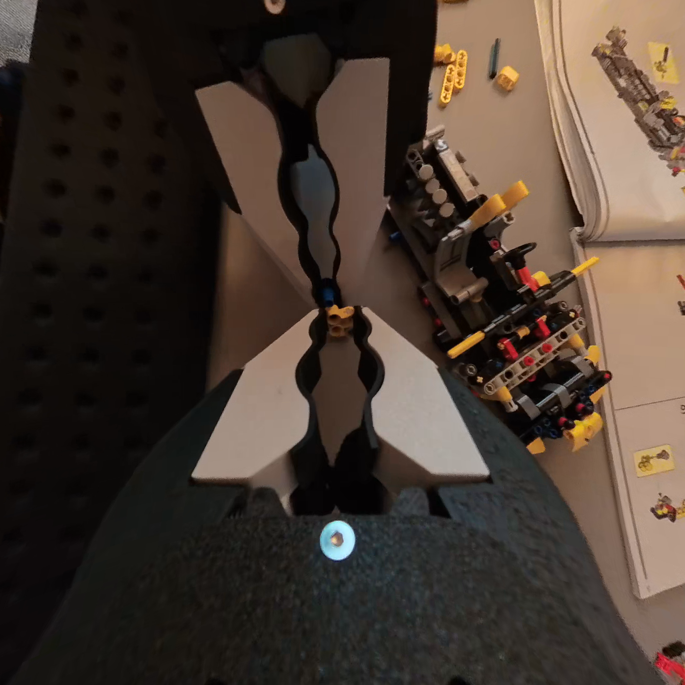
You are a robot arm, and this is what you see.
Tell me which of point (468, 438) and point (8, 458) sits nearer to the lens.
point (468, 438)
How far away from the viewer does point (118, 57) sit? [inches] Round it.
around 6 inches
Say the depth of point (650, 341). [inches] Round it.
around 9 inches
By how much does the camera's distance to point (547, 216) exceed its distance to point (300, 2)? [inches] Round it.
around 6 inches
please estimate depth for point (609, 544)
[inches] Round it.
around 8 inches
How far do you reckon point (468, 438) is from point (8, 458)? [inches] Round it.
around 8 inches
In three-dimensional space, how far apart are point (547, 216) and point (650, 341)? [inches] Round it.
around 5 inches
